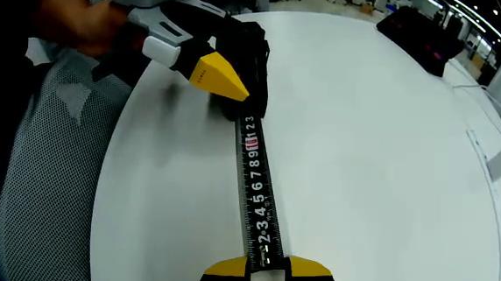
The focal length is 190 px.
To grasp the tape measure, the gripper must open about 22 millimeters.
The camera sees the tape measure at a depth of 115 millimeters.
